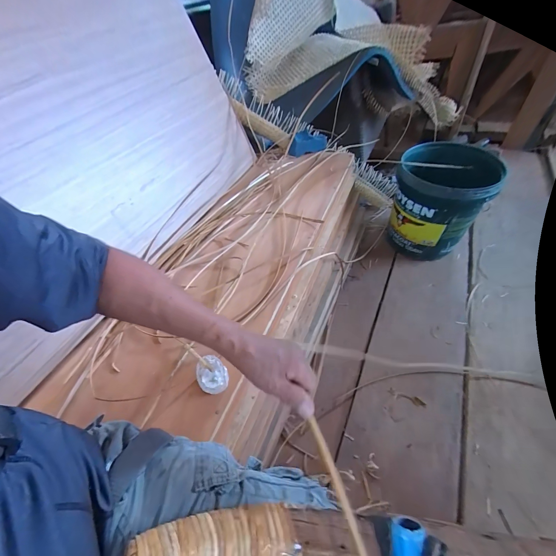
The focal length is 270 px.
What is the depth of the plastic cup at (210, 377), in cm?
46.7
